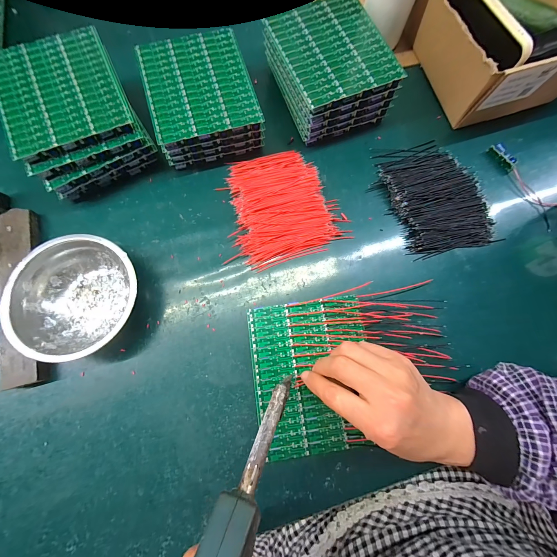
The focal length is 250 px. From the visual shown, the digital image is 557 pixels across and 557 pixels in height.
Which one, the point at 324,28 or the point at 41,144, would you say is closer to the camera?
the point at 41,144

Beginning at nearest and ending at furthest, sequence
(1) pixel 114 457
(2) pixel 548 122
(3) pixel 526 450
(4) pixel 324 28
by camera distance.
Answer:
(3) pixel 526 450 → (1) pixel 114 457 → (4) pixel 324 28 → (2) pixel 548 122

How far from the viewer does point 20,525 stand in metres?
0.241

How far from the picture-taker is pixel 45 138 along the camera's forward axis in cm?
26.9

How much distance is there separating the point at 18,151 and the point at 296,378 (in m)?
0.370

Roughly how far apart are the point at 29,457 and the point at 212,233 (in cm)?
29.5

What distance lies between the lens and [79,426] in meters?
0.264

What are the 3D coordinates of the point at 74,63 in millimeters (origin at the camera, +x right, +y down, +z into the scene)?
(-234, -246, 292)

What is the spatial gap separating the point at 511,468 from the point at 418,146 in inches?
14.30

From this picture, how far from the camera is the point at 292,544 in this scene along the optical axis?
30.2cm

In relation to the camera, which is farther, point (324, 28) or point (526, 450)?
point (324, 28)

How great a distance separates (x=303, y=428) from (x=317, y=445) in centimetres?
2.0

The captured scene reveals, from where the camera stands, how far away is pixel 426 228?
1.026 ft

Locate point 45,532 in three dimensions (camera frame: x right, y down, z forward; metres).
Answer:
(-0.220, 0.240, 0.240)

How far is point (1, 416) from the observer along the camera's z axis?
262 mm

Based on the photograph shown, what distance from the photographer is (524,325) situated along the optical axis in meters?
0.303

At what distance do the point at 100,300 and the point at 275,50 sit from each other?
14.51 inches

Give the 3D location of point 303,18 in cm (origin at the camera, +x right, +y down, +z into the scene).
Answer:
(3.1, -32.1, 31.5)

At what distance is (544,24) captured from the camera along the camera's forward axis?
321mm

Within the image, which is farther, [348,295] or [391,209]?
[391,209]

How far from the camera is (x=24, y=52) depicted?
0.291 metres

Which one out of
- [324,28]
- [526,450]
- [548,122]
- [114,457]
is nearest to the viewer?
[526,450]

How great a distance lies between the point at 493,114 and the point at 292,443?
1.593 feet
